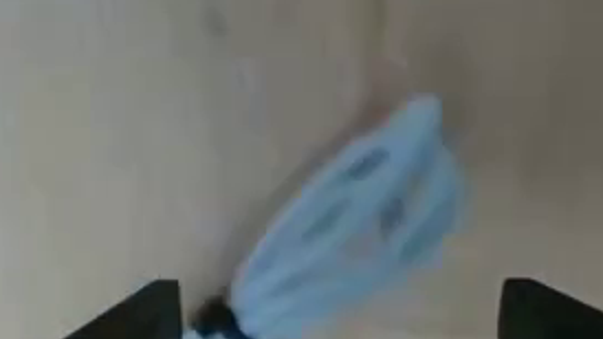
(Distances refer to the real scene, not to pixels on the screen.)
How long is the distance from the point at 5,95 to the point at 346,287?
7.4cm

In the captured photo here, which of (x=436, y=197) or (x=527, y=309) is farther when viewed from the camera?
(x=436, y=197)

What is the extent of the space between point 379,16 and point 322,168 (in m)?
0.030

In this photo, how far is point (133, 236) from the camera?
0.141m

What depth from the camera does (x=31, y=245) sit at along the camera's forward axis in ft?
0.483

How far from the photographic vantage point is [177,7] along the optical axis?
0.383 ft

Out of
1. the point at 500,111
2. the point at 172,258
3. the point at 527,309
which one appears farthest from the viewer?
the point at 172,258

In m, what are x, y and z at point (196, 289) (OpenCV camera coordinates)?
(-0.021, 0.024, 0.143)

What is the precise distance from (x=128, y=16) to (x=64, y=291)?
6.7 centimetres

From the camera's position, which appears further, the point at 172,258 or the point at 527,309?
the point at 172,258

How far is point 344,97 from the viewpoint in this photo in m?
0.121

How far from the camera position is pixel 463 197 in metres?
0.128

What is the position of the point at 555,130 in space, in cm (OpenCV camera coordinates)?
(4.2, -0.6, 11.9)

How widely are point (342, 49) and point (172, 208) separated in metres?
0.046

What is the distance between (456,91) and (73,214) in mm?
78

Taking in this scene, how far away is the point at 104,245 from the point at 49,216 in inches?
0.49

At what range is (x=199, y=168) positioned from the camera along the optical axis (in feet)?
0.432

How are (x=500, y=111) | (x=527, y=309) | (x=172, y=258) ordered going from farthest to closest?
(x=172, y=258) → (x=500, y=111) → (x=527, y=309)

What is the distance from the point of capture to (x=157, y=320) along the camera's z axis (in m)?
0.089

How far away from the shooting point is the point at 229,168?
0.429ft

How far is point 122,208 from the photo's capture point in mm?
138

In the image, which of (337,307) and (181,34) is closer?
(181,34)

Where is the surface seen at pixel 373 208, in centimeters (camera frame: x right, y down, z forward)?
(1.3, 0.7, 13.0)
